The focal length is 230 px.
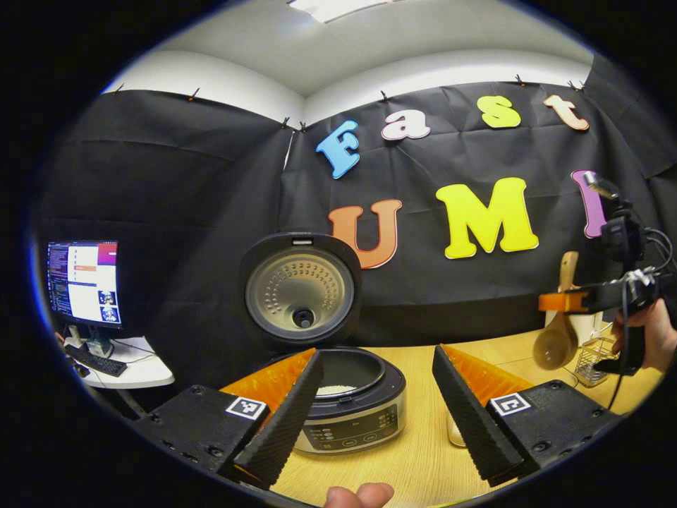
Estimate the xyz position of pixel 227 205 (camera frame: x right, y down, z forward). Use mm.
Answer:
(-518, -245, 918)

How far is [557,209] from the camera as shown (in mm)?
450

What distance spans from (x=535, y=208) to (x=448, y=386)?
746mm

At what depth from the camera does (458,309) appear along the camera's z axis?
63.4 centimetres

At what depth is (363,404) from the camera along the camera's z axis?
19.3cm

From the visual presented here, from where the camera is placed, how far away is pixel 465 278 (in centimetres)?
63.3

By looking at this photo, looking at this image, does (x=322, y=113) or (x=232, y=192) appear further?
(x=322, y=113)

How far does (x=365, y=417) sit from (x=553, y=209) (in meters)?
0.812

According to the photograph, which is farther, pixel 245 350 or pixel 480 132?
pixel 245 350

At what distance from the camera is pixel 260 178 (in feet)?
3.387

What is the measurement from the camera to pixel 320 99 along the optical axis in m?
1.614

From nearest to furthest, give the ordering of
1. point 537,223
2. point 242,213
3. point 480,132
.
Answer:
point 537,223 < point 480,132 < point 242,213

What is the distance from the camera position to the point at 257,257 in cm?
33.3

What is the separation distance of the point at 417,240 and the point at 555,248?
49.1cm

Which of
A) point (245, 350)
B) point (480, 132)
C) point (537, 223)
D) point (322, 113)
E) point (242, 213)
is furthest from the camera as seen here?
point (322, 113)

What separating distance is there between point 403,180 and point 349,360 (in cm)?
73.2

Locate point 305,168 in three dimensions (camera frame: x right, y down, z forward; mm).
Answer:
(-186, -496, 1083)

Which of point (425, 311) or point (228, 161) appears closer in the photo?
point (425, 311)

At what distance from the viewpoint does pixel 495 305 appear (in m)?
0.572

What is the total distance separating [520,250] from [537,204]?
0.636 feet

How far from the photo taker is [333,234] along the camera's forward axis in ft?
3.031

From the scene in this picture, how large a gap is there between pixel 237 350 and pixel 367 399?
83.8cm

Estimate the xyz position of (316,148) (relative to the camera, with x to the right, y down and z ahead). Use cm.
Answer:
(-14.2, -63.4, 107.5)
